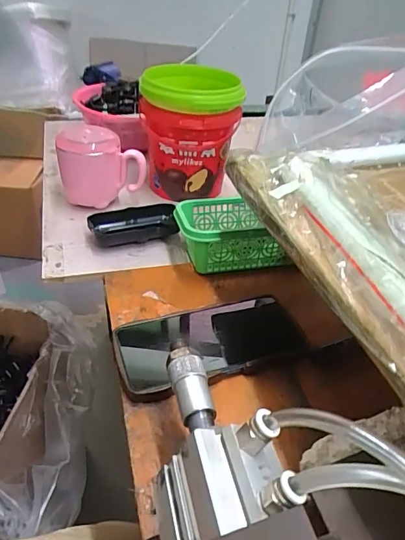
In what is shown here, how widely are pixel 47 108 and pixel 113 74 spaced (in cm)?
78.4

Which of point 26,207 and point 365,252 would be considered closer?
point 365,252

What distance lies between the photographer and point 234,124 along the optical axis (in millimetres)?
538

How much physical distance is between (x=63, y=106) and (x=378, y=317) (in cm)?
153.6

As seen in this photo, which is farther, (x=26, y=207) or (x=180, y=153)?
(x=26, y=207)

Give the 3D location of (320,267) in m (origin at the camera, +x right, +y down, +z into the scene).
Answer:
(0.074, -0.002, 0.268)

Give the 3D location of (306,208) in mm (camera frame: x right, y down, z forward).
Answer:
(76, -45, 311)

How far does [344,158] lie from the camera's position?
0.37m

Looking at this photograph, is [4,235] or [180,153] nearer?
[180,153]

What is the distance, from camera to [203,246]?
1.423ft

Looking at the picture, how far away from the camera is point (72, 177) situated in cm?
54.3

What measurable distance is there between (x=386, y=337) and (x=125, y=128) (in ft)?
1.86

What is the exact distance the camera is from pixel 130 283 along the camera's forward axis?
0.45 meters

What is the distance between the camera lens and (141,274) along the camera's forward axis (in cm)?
46.4

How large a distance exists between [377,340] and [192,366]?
11.5cm

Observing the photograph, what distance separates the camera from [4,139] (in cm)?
108.1

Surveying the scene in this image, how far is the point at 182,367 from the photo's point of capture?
274 mm

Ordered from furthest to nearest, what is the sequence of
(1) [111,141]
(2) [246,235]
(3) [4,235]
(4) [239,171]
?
1. (3) [4,235]
2. (1) [111,141]
3. (2) [246,235]
4. (4) [239,171]

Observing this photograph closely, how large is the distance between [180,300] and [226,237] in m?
0.08

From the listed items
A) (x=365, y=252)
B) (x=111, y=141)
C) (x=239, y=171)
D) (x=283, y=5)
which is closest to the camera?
(x=365, y=252)

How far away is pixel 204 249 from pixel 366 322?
23.3 cm

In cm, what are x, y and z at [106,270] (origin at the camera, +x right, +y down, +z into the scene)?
(-10.6, 0.1, 46.5)

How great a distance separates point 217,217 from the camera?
51.3cm
